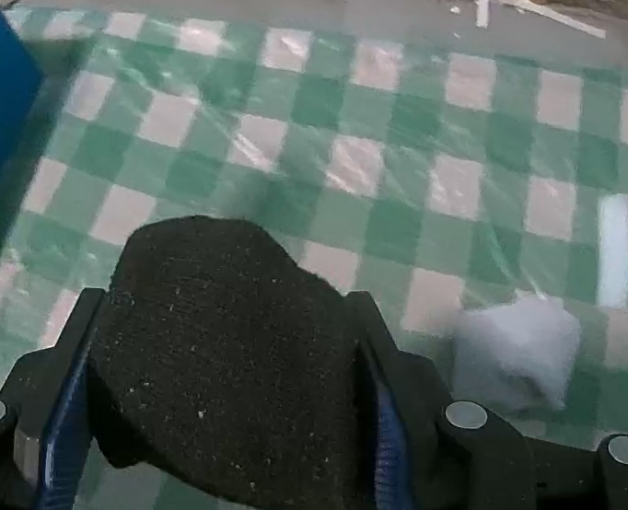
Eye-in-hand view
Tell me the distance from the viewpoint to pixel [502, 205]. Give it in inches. 12.4 in
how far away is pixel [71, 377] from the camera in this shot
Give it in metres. 0.085 m
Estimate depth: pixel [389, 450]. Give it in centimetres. 8.3 cm
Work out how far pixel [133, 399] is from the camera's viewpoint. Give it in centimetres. 8.9 cm
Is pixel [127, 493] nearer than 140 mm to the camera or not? No
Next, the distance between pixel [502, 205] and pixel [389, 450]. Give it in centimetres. 25.8 cm
